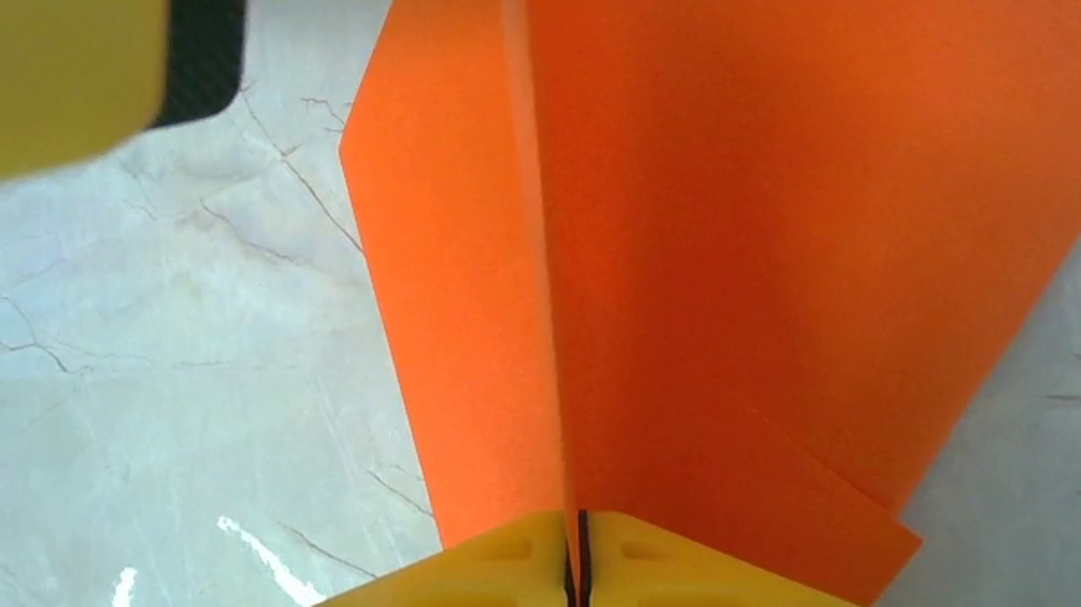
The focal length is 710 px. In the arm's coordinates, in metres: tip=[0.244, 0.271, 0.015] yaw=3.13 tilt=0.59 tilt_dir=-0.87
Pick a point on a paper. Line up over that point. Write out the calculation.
Paper: at (775, 172)
Where the gripper would land: (595, 533)
Gap right in the picture ~ 0.025 m
Gap up in the picture ~ 0.047 m
Picture right, in the arm's axes = (cos(yaw), sin(yaw)) = (cos(3.13), sin(3.13)) = (-1.000, 0.012)
Picture up, in the arm's axes = (-sin(yaw), cos(yaw)) = (-0.012, -1.000)
Move = gap right * picture right + gap up * picture up = 0.025 * (-1.000, 0.012) + 0.047 * (-0.012, -1.000) = (-0.026, -0.047) m
New position = tip + move = (0.244, 0.271) + (-0.026, -0.047) = (0.218, 0.224) m
Distance to move = sqrt((-0.026)**2 + (-0.047)**2) = 0.054 m
Lined up already (within 0.02 m)? 0.054 >= 0.02, so no
